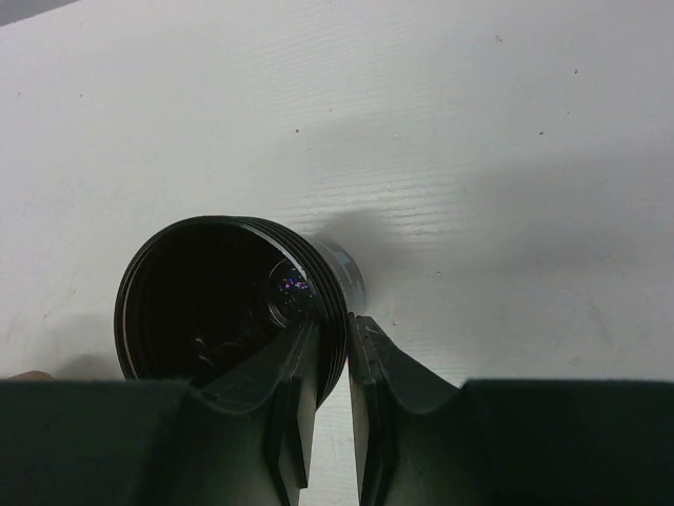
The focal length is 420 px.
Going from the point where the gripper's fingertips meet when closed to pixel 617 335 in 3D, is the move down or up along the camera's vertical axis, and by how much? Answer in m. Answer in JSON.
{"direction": "down", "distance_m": 0.025}

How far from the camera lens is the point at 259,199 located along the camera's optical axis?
267 mm

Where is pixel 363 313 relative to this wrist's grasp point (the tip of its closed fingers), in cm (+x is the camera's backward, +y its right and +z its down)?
(-10.4, 2.1, 1.9)

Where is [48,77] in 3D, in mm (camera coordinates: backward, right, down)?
(-309, -216, -131)

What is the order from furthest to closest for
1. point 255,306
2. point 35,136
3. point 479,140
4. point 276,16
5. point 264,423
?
point 35,136 > point 276,16 > point 479,140 > point 255,306 > point 264,423

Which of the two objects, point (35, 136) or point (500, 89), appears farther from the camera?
point (35, 136)

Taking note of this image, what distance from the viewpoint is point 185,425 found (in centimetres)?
3.9

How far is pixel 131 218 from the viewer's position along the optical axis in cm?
29.7

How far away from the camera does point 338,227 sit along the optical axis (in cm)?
25.3

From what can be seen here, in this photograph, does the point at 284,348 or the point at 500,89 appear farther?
the point at 500,89

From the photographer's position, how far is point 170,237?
0.15m

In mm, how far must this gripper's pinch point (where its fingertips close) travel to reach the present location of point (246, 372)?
63

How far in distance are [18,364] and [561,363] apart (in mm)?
404

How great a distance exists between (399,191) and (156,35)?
0.20 meters

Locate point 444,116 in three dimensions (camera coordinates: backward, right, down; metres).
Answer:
(-0.230, 0.061, -0.075)

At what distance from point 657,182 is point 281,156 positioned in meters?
0.20

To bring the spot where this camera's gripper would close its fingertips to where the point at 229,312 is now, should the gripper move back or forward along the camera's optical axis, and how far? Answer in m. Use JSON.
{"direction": "forward", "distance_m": 0.042}

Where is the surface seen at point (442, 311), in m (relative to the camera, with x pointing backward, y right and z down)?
(-0.239, 0.062, 0.035)

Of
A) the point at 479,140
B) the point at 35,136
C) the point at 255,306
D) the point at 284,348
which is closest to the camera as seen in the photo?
the point at 284,348

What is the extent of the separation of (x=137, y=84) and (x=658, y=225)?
328 mm

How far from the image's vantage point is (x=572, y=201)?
215 millimetres

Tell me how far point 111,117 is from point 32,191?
0.10m

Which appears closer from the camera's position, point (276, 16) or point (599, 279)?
point (599, 279)

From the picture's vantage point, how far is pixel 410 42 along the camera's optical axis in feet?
0.76

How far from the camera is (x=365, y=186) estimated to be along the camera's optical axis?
9.70 inches

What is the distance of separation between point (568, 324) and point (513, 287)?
34 millimetres

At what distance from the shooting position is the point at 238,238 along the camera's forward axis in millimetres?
178
